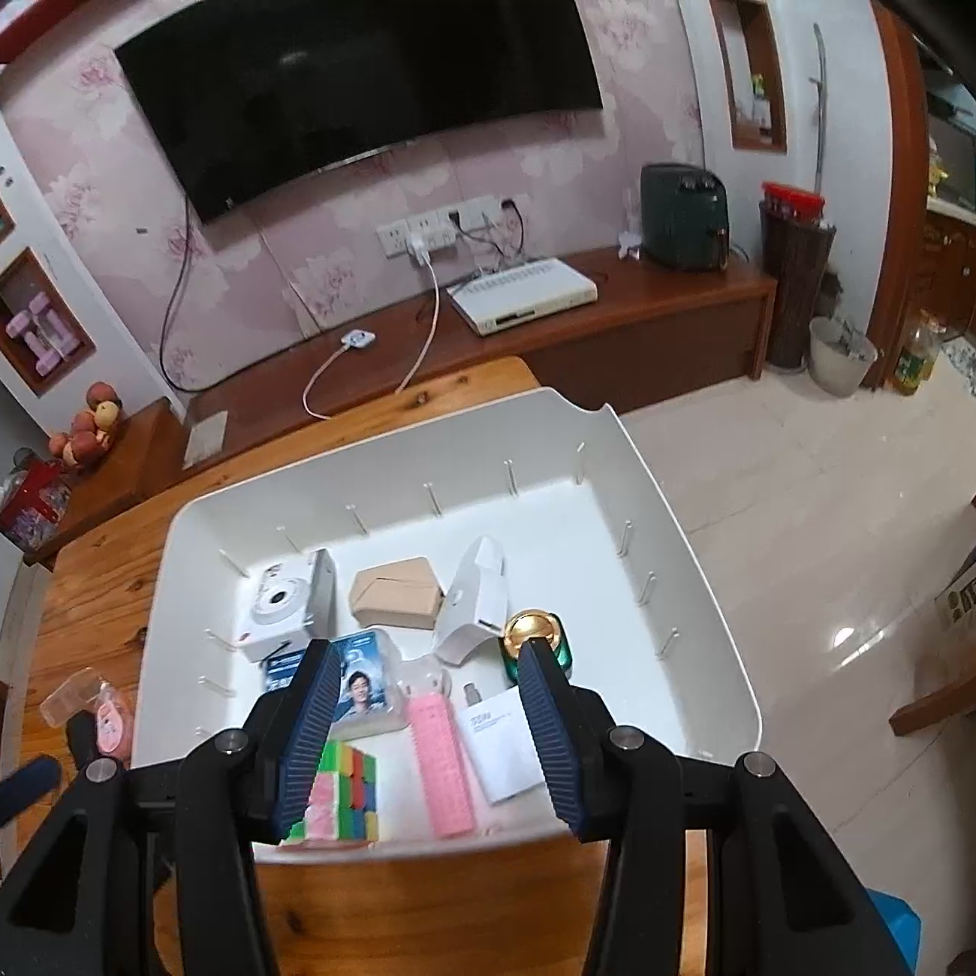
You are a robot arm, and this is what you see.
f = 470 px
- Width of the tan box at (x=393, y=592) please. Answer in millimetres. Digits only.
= 43
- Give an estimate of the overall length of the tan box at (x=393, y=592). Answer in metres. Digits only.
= 0.062
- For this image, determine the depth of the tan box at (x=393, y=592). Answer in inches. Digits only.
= 11.6
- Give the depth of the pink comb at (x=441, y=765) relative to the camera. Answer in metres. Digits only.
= 0.223
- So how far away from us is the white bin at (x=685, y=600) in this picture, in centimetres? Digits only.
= 20.4
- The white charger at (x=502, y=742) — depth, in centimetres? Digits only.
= 21.9
